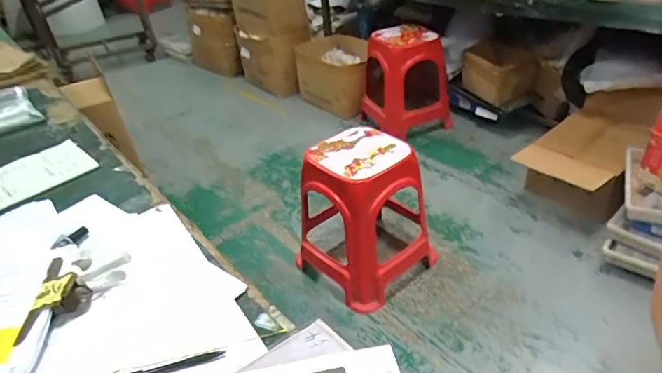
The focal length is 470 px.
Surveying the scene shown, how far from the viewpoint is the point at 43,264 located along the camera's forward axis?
69.7 cm

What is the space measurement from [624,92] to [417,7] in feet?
3.442

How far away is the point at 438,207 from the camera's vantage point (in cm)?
198.0

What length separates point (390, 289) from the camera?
1.636m

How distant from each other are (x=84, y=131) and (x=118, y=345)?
0.617 meters

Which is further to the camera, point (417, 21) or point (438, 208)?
point (417, 21)

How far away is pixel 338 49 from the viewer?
2573 millimetres

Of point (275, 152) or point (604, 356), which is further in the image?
point (275, 152)

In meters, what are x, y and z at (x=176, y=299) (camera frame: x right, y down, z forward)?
(-0.211, 0.155, 0.658)

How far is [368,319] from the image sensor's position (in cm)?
155.1

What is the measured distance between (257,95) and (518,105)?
1.425 meters

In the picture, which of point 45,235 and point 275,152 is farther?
point 275,152

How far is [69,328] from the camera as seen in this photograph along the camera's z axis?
626mm

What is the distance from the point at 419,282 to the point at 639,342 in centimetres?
69.9

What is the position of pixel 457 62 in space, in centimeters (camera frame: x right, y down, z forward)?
(64.1, -62.0, 238.7)

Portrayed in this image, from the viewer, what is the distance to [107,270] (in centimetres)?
67.6

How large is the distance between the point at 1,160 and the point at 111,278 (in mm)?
501

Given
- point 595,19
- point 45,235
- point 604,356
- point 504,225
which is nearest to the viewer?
point 45,235

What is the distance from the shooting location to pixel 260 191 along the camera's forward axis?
2.094m

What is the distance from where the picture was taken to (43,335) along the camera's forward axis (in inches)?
23.68

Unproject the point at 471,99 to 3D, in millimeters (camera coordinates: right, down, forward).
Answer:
(723, -441, 2422)

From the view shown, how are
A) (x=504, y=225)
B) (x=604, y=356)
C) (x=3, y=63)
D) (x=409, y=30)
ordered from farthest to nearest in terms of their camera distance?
(x=409, y=30) → (x=504, y=225) → (x=3, y=63) → (x=604, y=356)

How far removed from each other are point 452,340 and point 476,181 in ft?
2.846
